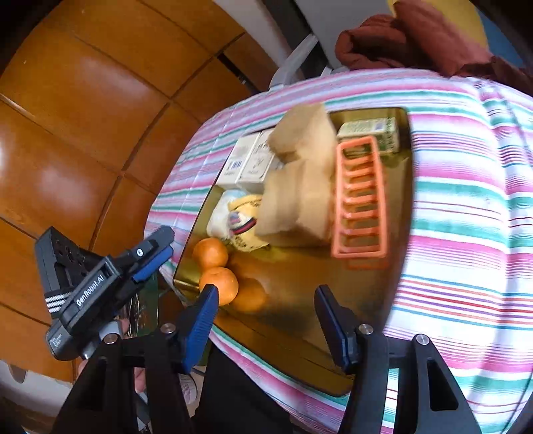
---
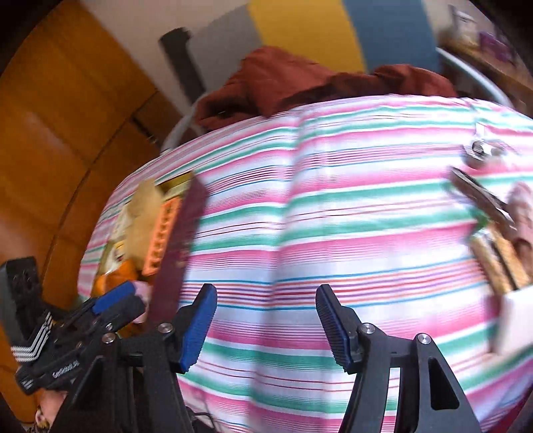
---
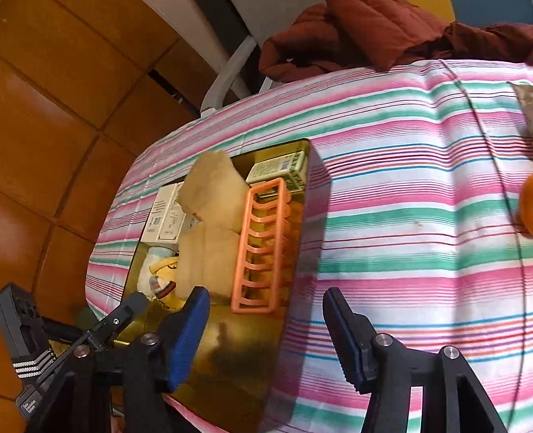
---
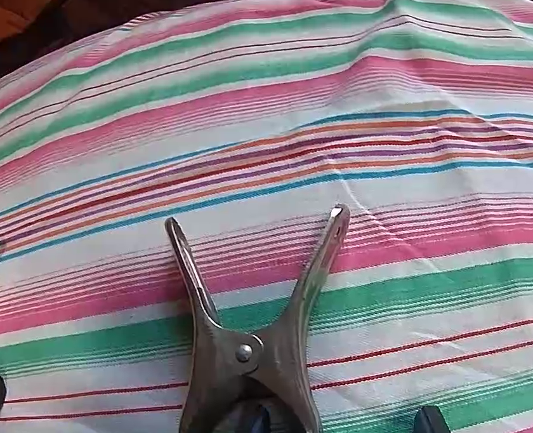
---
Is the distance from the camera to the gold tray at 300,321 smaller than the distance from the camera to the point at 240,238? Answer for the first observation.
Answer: Yes.
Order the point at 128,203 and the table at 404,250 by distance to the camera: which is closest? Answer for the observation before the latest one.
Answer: table at 404,250
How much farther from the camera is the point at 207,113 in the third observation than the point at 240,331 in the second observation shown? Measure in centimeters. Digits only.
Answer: 42.1
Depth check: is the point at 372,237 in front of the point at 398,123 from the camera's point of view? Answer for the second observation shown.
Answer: Yes.
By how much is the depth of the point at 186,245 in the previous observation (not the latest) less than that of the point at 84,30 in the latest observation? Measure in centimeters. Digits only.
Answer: 9.4
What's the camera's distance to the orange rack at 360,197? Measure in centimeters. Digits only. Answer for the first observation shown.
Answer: 17.3
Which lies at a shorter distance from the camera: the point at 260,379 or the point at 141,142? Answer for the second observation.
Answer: point at 260,379
